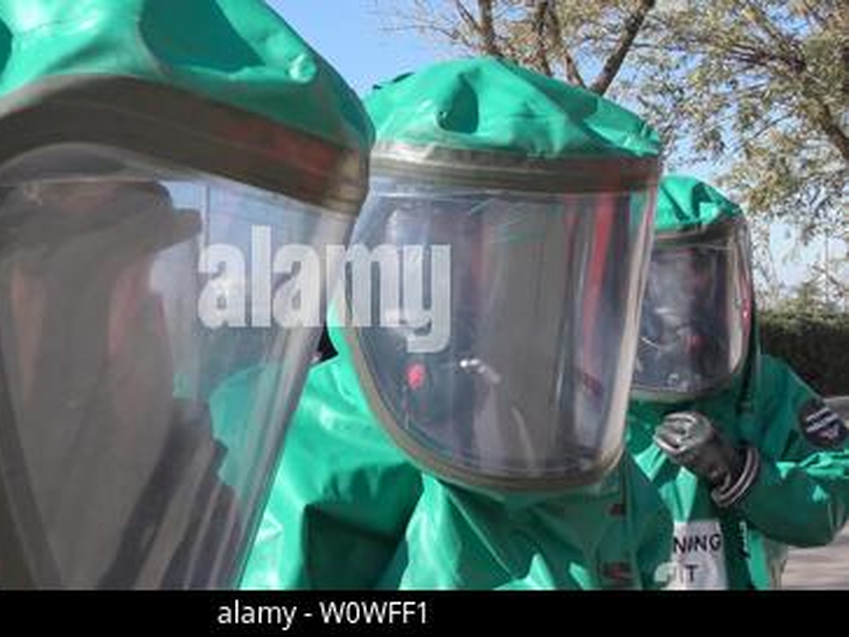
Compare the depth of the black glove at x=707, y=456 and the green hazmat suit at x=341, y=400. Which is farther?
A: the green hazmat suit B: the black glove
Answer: B
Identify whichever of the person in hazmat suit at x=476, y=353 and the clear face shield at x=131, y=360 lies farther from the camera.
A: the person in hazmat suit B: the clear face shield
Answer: A
